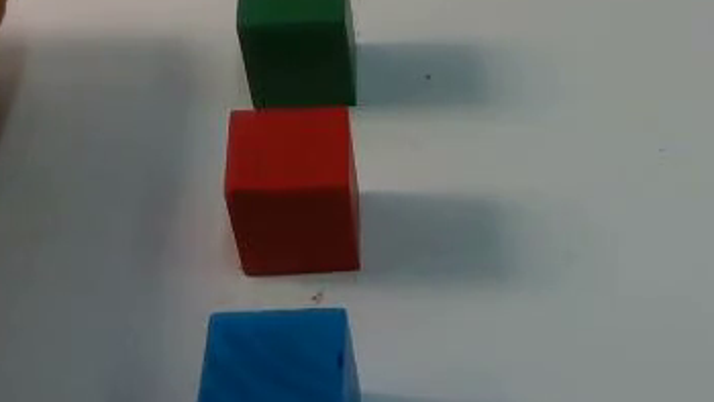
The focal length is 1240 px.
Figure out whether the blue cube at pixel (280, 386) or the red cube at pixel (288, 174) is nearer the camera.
The nearer to the camera, of the red cube at pixel (288, 174) and the blue cube at pixel (280, 386), is the blue cube.
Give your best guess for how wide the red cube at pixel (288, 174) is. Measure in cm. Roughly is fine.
Measured across, the red cube at pixel (288, 174) comes to 5 centimeters.
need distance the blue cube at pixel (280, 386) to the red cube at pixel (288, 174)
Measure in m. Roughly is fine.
The segment joining the blue cube at pixel (280, 386) and the red cube at pixel (288, 174) has a length of 0.11 meters.
